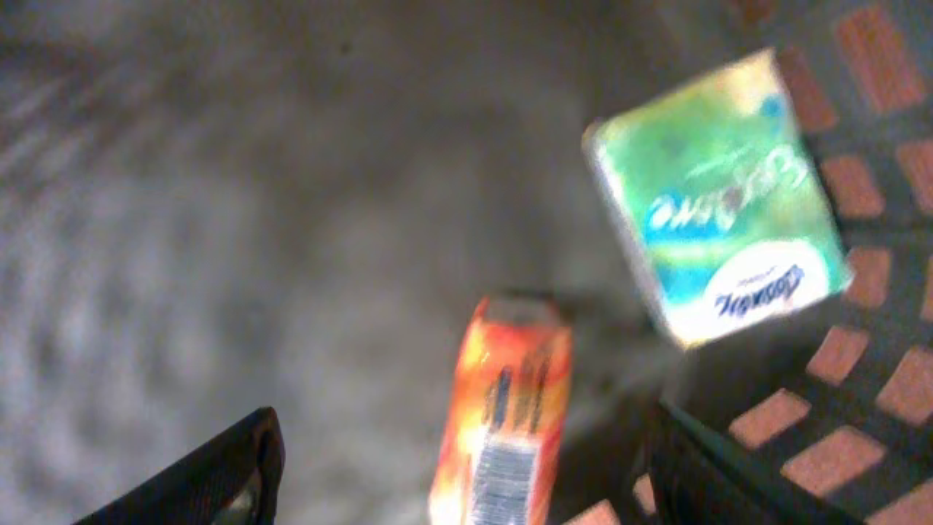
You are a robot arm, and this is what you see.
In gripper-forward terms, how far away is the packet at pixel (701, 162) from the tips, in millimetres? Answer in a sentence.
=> Projected onto the approach axis, the distance from the fingertips to the packet at pixel (701, 162) comes to 59 millimetres.
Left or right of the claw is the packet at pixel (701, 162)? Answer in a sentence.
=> To center on the packet at pixel (701, 162), the arm must translate right.
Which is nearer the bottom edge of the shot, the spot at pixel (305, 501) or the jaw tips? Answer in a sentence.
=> The spot at pixel (305, 501) is closer to the bottom edge than the jaw tips.
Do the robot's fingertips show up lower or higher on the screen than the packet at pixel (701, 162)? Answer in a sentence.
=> The robot's fingertips are lower in the picture.
